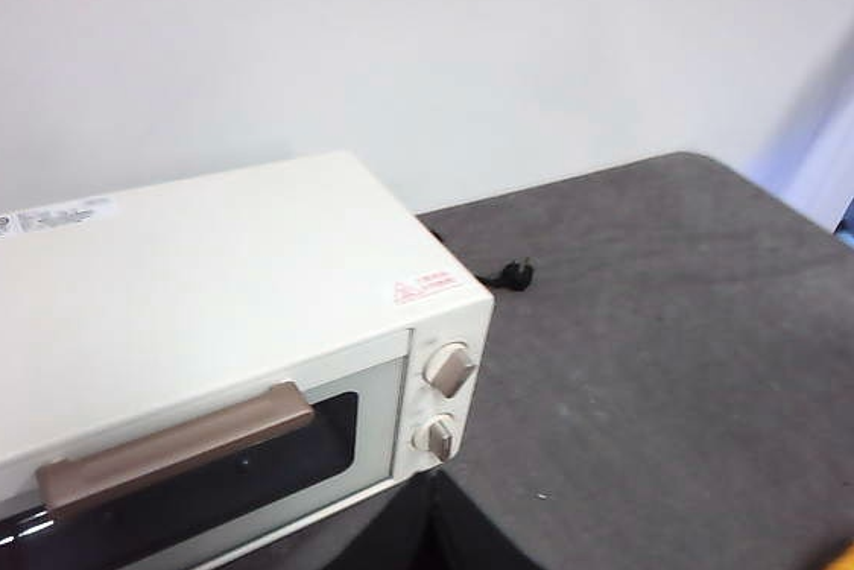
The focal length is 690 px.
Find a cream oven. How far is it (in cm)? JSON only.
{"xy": [186, 368], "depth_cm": 37.2}
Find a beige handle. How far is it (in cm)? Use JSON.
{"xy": [116, 471], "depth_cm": 33.7}
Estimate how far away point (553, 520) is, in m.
0.571
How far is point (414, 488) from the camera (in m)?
0.121
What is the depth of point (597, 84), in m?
0.884
